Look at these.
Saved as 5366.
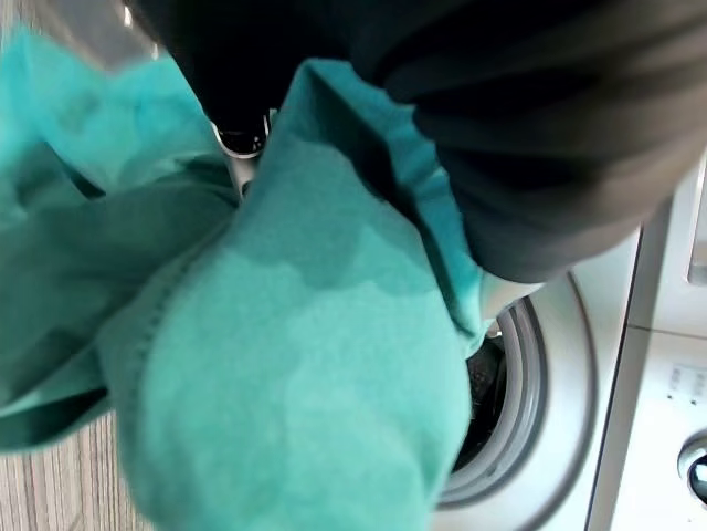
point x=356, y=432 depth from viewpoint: 4 inches
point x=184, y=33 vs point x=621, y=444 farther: point x=621, y=444
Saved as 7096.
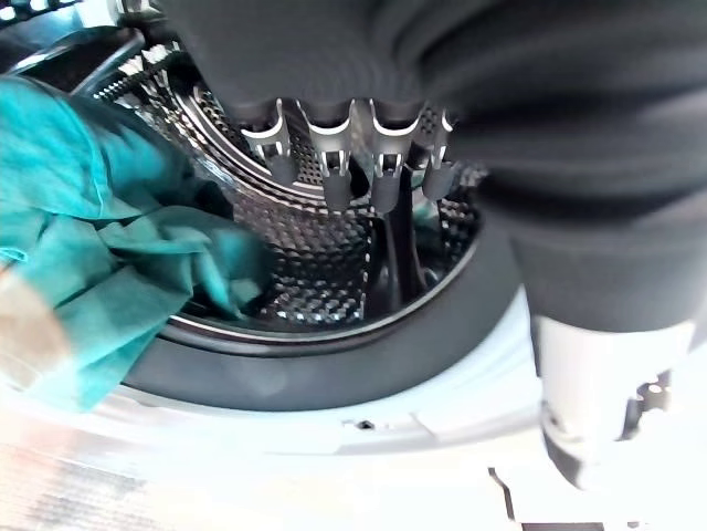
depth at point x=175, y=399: 8 inches
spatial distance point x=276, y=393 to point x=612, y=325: 7 inches
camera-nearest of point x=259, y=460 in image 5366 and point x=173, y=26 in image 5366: point x=173, y=26 in image 5366
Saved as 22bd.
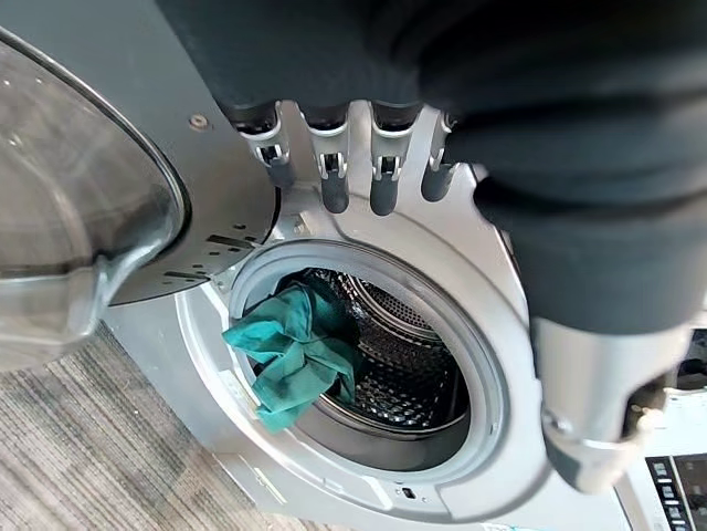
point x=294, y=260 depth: 14 inches
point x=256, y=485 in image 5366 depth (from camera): 4 inches
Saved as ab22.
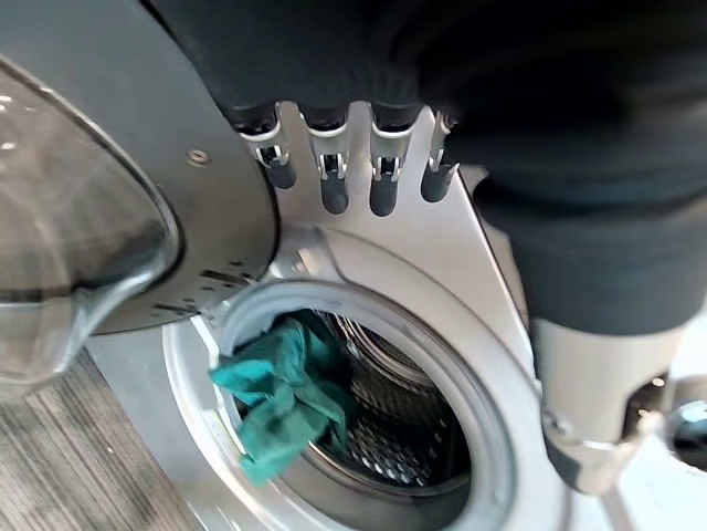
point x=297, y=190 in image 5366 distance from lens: 4 inches
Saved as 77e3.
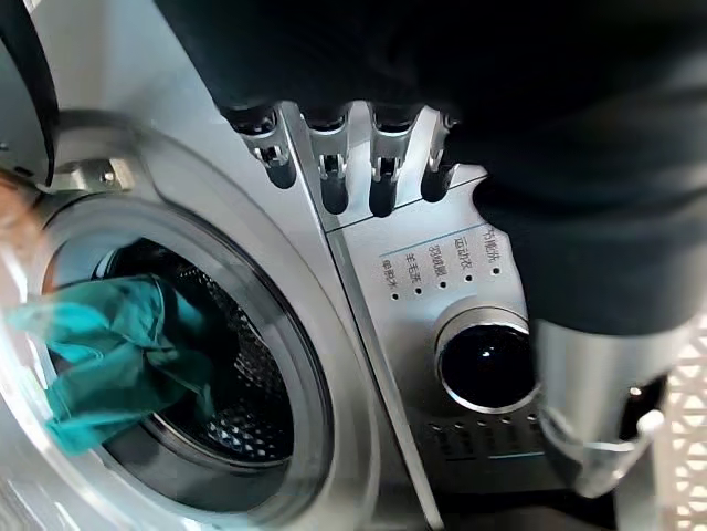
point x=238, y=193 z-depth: 9 inches
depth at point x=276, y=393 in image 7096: 8 inches
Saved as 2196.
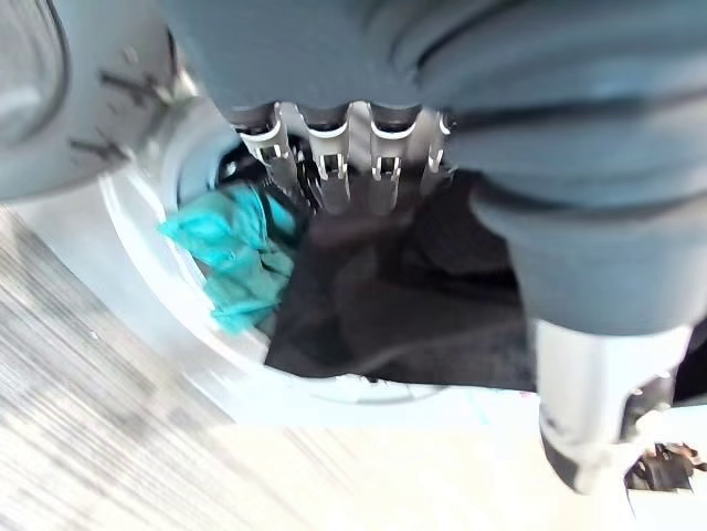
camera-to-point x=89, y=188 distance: 16 inches
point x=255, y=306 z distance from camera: 17 inches
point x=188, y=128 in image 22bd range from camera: 7 inches
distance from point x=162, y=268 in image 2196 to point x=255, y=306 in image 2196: 5 inches
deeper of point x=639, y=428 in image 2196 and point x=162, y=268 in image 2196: point x=162, y=268 in image 2196
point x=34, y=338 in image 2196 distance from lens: 19 inches
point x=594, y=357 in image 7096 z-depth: 3 inches
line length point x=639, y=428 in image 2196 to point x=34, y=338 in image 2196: 26 inches
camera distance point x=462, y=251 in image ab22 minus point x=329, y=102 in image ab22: 6 inches
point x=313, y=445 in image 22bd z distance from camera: 19 inches
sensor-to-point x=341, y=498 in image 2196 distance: 33 inches
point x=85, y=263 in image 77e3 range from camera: 13 inches
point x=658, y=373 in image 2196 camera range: 3 inches
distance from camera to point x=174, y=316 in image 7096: 8 inches
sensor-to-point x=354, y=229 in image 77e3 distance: 8 inches
